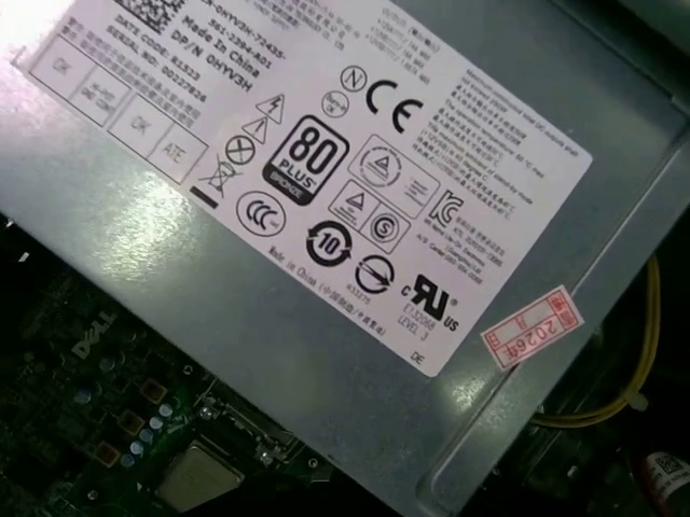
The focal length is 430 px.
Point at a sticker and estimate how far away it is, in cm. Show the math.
Position in the image: (535, 327)
Edges: (492, 353), (574, 304)
Apparent size = √((574 − 492)² + (353 − 304)²) = 96 px
Real size ≈ 1.5 cm
Depth = focal length × real size ÷ apparent size = 430 × 1.5 ÷ 96 = 6.7 cm
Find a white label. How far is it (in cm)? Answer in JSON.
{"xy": [321, 124], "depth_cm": 6.5}
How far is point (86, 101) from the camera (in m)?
0.064
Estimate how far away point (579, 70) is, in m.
0.066
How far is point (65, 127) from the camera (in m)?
0.064
